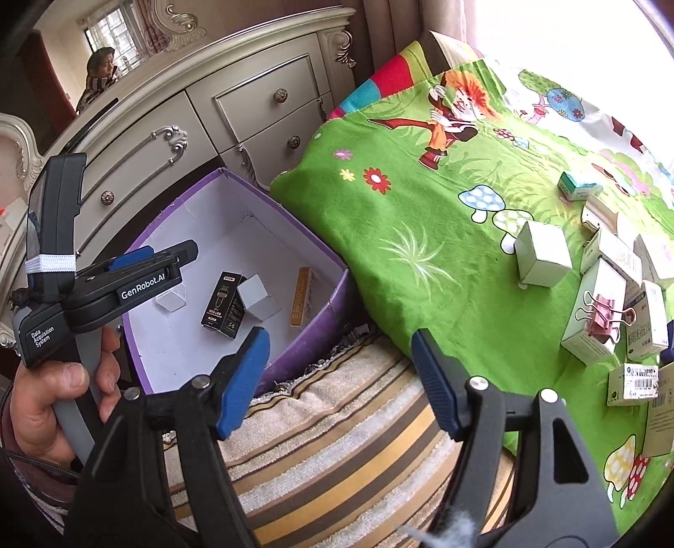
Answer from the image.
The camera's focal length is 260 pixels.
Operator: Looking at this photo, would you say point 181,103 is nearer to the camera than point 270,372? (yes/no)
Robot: No
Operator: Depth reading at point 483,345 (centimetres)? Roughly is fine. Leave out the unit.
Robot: 17
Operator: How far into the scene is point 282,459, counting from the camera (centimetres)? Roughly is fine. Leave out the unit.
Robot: 11
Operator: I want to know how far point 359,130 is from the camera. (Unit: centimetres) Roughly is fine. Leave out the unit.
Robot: 30
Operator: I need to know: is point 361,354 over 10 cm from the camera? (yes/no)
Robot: Yes
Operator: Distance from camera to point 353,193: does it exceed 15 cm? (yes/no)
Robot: Yes
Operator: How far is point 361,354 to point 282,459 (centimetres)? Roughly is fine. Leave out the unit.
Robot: 11
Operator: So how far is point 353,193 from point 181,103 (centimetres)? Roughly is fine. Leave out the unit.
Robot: 35
